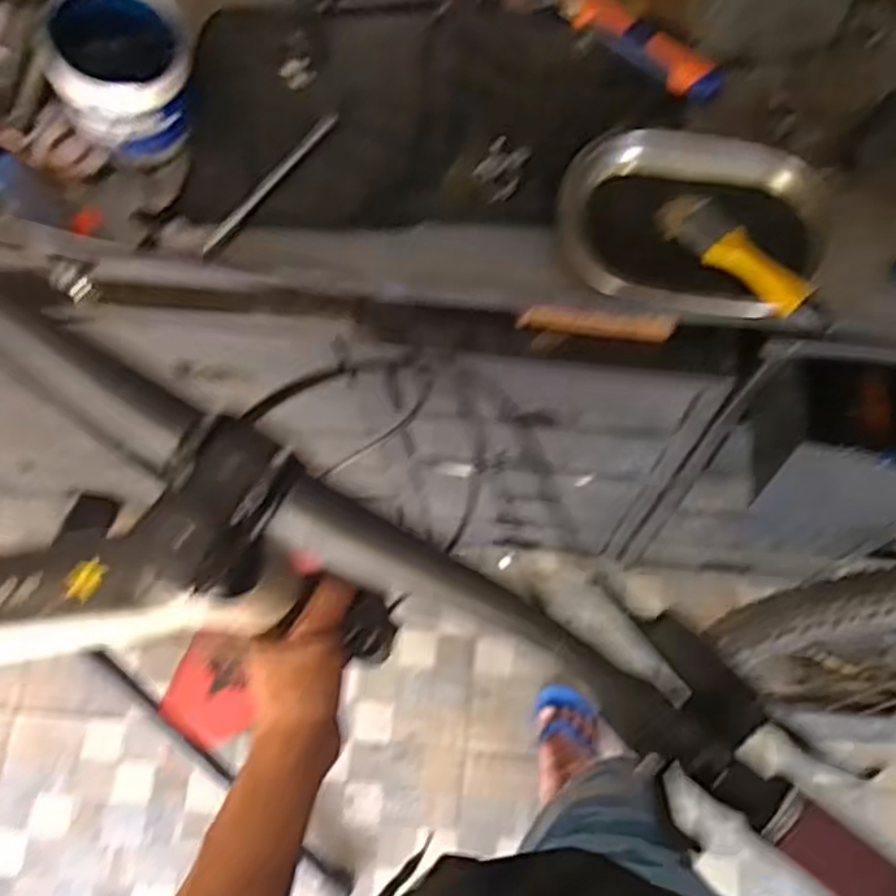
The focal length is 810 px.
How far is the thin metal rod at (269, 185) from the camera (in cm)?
69.2
